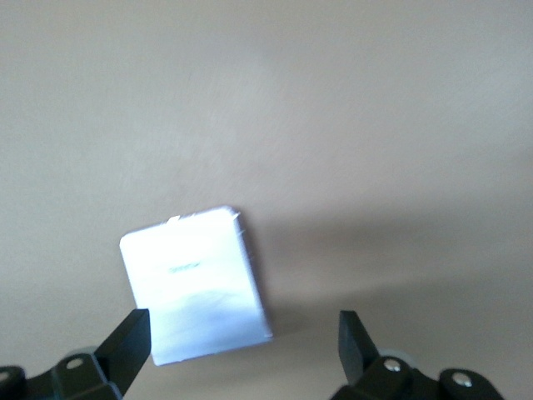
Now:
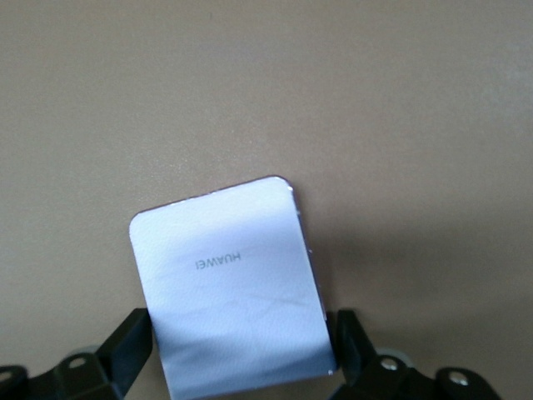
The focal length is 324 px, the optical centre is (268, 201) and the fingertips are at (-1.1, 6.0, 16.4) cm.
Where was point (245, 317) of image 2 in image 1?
[204, 306]
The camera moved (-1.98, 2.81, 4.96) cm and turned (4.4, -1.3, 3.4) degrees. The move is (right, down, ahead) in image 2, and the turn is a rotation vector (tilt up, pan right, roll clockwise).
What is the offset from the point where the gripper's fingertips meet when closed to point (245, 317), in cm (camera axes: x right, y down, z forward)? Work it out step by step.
Match in image 1: (204, 306)
Lens distortion: small
Corrected for the turn = (204, 306) rotated by (-4.4, 1.3, -3.4) degrees = (217, 337)
Disparity in x = 217 - 245 = -28 px
Pixels from centre = 217 - 268 = -51 px
Depth = (focal length * move right - pixels from centre * move ahead) / disparity = (324 * (-1.98) - (-51) * 4.96) / (-28) = (-641.52 - (-252.96)) / (-28) = -388.56 / (-28) = 13.9 cm
Right of the camera = (x - centre x) * depth / focal length = (245 - 268) * 13.9 / 324 = -1.0 cm
Down from the camera = (y - centre y) * depth / focal length = (317 - 201) * 13.9 / 324 = 5.0 cm
Offset = (right, down, depth) - fingertips = (-1.0, 5.0, 13.9) - (-1.1, 6.0, 16.4) = (0.1, -1.0, -2.5) cm
Between the fingers? maybe
